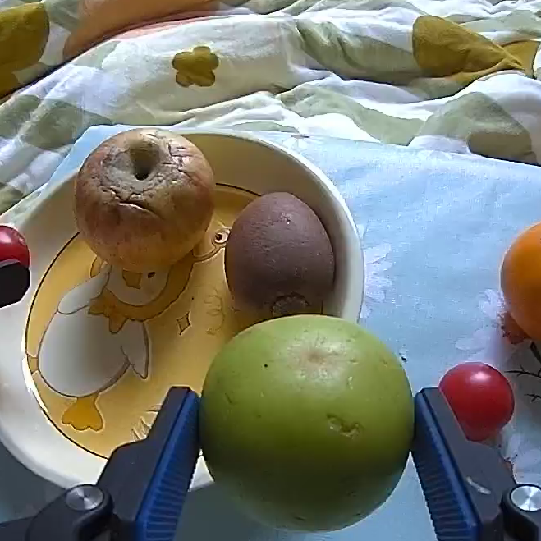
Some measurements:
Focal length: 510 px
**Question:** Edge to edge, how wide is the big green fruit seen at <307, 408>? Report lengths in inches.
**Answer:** 1.8 in

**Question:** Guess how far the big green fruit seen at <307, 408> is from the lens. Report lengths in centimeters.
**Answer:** 9.8 cm

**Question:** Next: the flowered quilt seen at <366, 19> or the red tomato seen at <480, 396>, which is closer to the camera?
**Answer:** The red tomato

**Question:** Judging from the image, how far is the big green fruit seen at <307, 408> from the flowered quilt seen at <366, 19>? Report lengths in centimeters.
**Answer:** 66.9 cm

